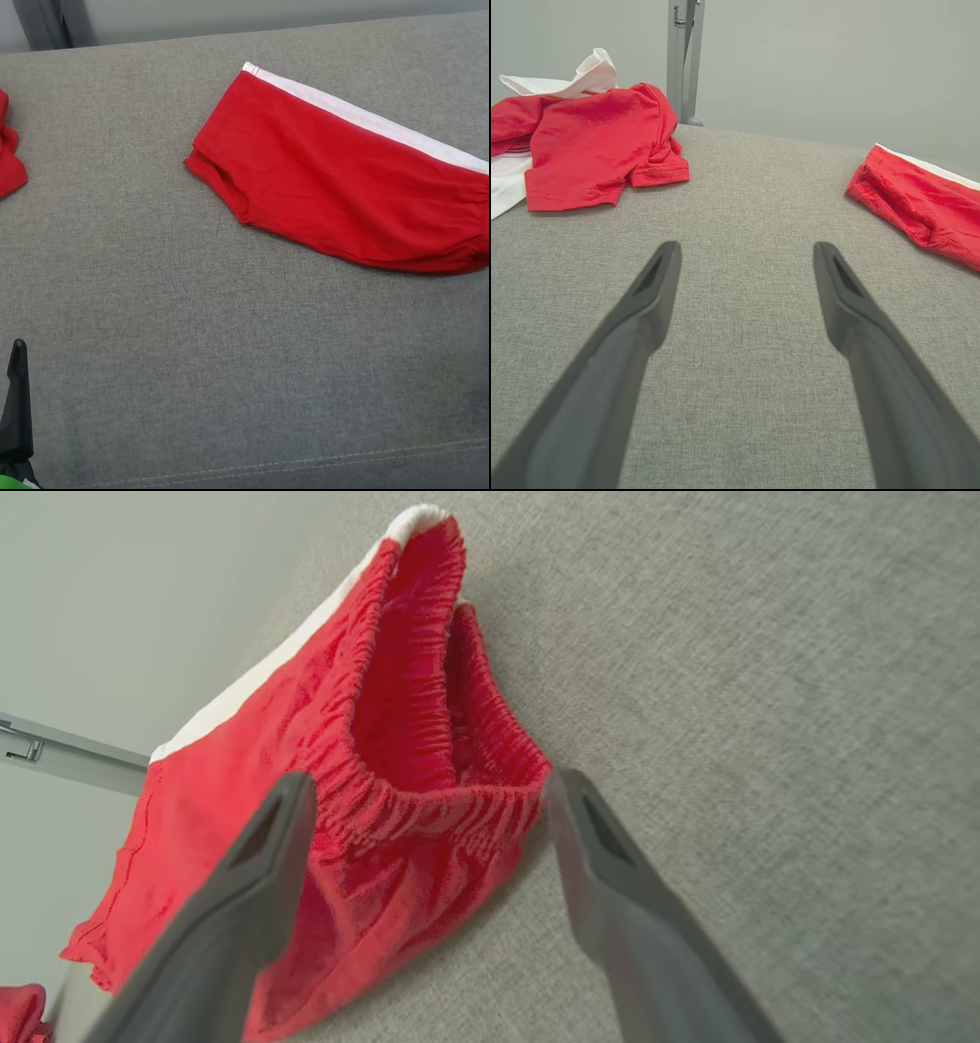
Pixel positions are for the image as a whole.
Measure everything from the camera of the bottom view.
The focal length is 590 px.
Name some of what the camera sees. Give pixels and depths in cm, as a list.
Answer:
- elastic waistband (410,705): 15.1 cm

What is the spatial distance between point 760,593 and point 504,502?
0.326ft

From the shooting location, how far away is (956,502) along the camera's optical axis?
11.4 centimetres

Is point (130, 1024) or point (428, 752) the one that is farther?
point (428, 752)

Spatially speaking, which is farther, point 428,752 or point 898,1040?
point 428,752

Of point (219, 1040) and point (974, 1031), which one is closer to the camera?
point (219, 1040)

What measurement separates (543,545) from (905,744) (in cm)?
10.8

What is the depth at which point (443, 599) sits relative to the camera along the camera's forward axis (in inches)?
6.17

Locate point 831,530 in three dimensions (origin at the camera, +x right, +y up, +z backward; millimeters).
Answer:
(69, 48, -126)

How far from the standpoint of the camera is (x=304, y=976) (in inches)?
6.02

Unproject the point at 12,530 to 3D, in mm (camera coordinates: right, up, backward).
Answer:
(-465, 231, -506)

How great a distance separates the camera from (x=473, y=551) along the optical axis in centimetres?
20.4

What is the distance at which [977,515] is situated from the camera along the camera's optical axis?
111 millimetres

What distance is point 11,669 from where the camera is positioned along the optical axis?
0.585 m

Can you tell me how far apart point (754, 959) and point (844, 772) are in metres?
0.038

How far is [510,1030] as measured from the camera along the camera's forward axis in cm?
14.7

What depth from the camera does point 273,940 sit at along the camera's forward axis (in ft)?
0.272

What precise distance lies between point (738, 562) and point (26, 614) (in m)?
0.698
